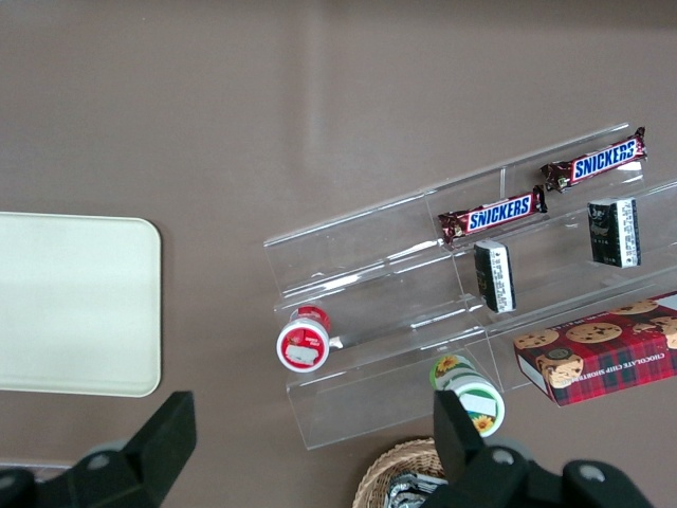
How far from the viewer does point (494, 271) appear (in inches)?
17.13

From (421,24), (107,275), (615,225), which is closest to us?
(615,225)

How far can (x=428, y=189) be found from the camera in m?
0.569

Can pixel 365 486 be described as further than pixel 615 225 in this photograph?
Yes

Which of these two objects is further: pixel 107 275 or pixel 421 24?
pixel 107 275

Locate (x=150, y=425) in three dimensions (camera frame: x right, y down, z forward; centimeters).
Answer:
(-5.4, 4.9, 11.8)

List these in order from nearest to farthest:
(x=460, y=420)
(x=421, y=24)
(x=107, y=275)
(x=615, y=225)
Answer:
(x=460, y=420) < (x=615, y=225) < (x=421, y=24) < (x=107, y=275)

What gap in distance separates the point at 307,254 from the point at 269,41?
28.7 centimetres

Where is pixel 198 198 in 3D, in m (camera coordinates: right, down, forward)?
(-0.203, -0.073, 0.581)

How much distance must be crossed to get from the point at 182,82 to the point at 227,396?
0.442 metres

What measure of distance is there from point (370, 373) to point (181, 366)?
282mm

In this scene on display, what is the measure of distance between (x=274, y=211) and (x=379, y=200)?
0.474 feet

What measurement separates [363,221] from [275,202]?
0.124m

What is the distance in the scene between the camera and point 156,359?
60.5cm

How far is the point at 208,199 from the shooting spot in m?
0.581

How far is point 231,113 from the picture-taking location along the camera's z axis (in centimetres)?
56.9

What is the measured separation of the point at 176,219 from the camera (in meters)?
0.586

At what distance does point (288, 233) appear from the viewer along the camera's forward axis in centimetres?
58.0

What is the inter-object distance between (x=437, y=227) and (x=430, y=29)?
0.260 m

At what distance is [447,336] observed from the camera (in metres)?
0.567

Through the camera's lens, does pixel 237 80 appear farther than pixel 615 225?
Yes

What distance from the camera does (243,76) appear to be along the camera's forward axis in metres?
0.564

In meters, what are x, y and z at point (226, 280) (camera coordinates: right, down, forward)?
(-0.167, 0.043, 0.593)
